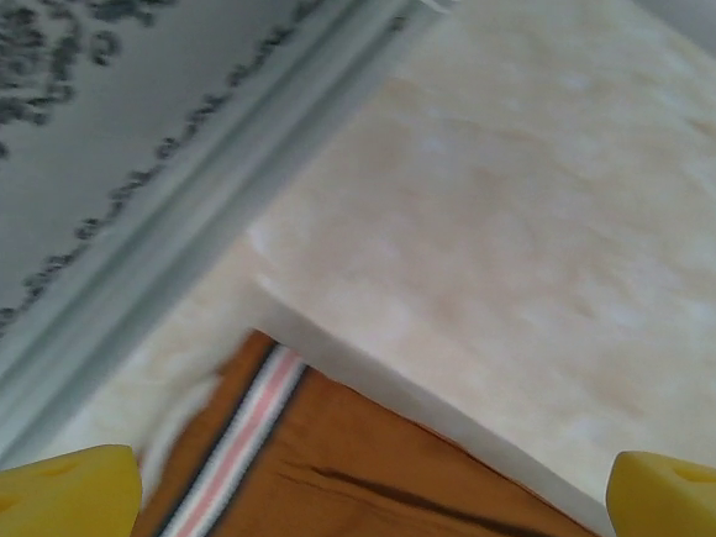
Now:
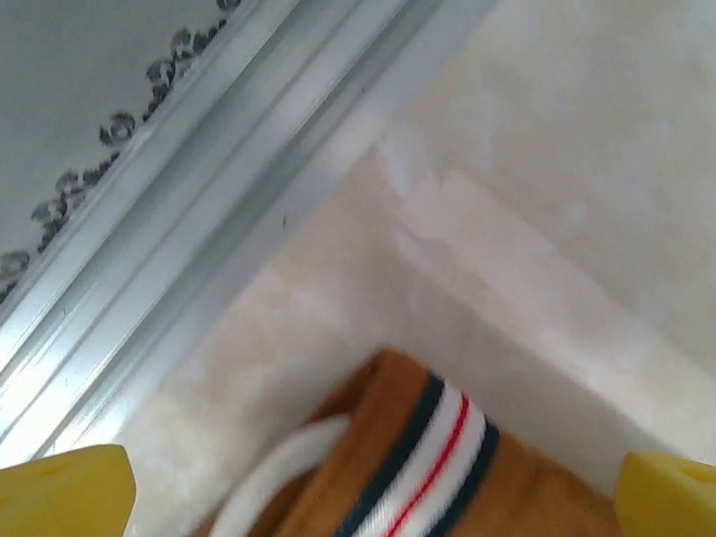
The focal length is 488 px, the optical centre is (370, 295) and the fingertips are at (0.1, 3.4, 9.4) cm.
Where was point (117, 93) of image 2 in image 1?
[89, 207]
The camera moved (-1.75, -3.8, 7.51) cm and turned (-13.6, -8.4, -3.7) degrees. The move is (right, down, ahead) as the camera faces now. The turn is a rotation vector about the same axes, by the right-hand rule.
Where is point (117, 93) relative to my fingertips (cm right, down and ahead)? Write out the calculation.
Same point in image 1: (89, 207)
Lens distortion: small
Corrected for the turn = (89, 207) rotated by (13.6, 8.4, 3.7) degrees = (170, 74)
Parallax in x = 170 - 117 = 53 px
Pixels from centre = 170 - 370 = -200 px
Depth = (focal length × move right - pixels from centre × move ahead) / parallax = (488 × (-1.75) - (-200) × 7.51) / 53 = (-854 - (-1502)) / 53 = 648 / 53 = 12.2 cm
Right of the camera = (x - centre x) × depth / focal length = (117 - 370) × 12.2 / 488 = -6.3 cm
Down from the camera = (y - centre y) × depth / focal length = (93 - 295) × 12.2 / 488 = -5.0 cm
Offset = (right, down, depth) - fingertips = (-6.3, -5.0, 12.2) - (0.1, 3.4, 9.4) = (-6.4, -8.4, 2.8) cm
Would the fingertips close on that exact spot? no
